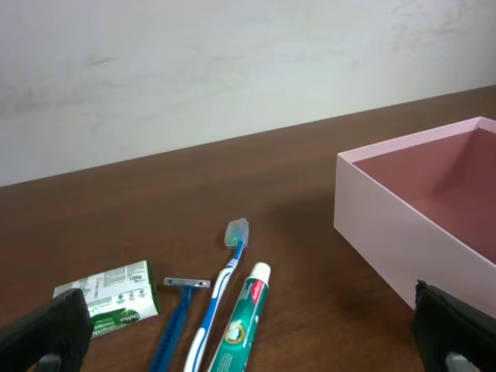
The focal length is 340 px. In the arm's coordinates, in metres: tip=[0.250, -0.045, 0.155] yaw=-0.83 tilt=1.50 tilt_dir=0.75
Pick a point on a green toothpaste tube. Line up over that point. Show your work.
Green toothpaste tube: at (230, 357)
Where the gripper would land: below the picture
Offset right in the picture ~ -0.030 m
Offset up in the picture ~ 0.083 m
Picture right, in the arm's axes = (cos(yaw), sin(yaw)) = (cos(-0.83), sin(-0.83)) = (0.675, -0.738)
Picture up, in the arm's axes = (-sin(yaw), cos(yaw)) = (0.738, 0.675)
Move = offset right * picture right + offset up * picture up = -0.030 * (0.675, -0.738) + 0.083 * (0.738, 0.675) = (0.041, 0.078) m
Target = tip + move = (0.250, -0.045) + (0.041, 0.078) = (0.291, 0.033) m
Length of the move = sqrt(0.041**2 + 0.078**2) = 0.088 m
Lined up already (within 0.02 m)? 0.088 >= 0.02, so no
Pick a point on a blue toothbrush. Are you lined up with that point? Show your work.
Blue toothbrush: at (238, 226)
Where the gripper would land: below the picture
Offset right in the picture ~ -0.030 m
Offset up in the picture ~ 0.239 m
Picture right, in the arm's axes = (cos(yaw), sin(yaw)) = (cos(-0.83), sin(-0.83)) = (0.675, -0.738)
Picture up, in the arm's axes = (-sin(yaw), cos(yaw)) = (0.738, 0.675)
Move = offset right * picture right + offset up * picture up = -0.030 * (0.675, -0.738) + 0.239 * (0.738, 0.675) = (0.156, 0.183) m
Target = tip + move = (0.250, -0.045) + (0.156, 0.183) = (0.406, 0.138) m
Length of the move = sqrt(0.156**2 + 0.183**2) = 0.240 m
Lined up (within 0.02 m)? 0.240 >= 0.02, so no
